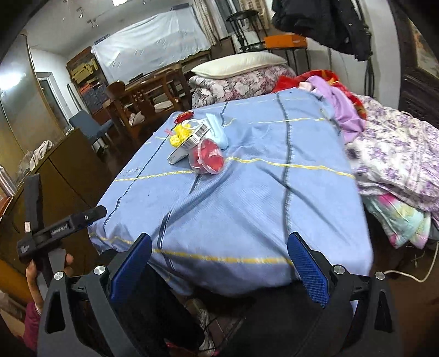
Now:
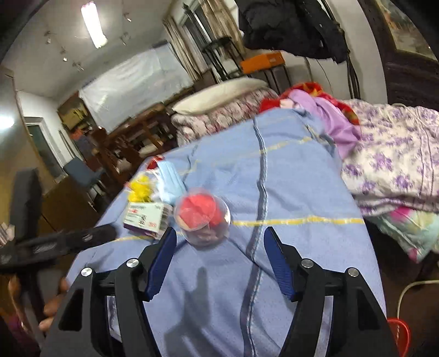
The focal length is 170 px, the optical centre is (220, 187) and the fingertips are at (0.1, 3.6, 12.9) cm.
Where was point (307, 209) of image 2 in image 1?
[320, 162]
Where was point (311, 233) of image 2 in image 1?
[322, 175]
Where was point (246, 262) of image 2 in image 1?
[280, 186]
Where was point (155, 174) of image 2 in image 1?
[199, 123]
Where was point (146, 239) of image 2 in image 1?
[193, 171]
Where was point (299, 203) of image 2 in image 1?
[314, 157]
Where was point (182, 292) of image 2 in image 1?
[235, 200]
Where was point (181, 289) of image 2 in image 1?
[234, 199]
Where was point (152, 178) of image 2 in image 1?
[194, 126]
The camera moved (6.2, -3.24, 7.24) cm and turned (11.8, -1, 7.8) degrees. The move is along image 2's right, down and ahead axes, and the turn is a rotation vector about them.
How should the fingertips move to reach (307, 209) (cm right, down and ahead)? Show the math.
Match in image 1: (320, 162)
Lens distortion: too large to triangulate
Depth ≈ 14.2 cm
Right of the camera ≈ 8.1 cm
Down from the camera ≈ 2.0 cm
From the fingertips = (right, down, depth) - fingertips = (8.1, 2.0, 14.2) - (0.1, 3.6, 12.9) = (8.0, -1.6, 1.3) cm
Is that point where the fingertips would close? no
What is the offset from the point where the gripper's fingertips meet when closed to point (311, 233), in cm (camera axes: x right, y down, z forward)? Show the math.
Match in image 1: (322, 175)
Lens distortion: too large to triangulate
Depth ≈ 12.2 cm
Right of the camera ≈ 7.5 cm
Down from the camera ≈ 3.8 cm
From the fingertips = (right, down, depth) - fingertips = (7.5, 3.8, 12.2) - (0.1, 3.6, 12.9) = (7.4, 0.2, -0.7) cm
Is that point where the fingertips would close? no
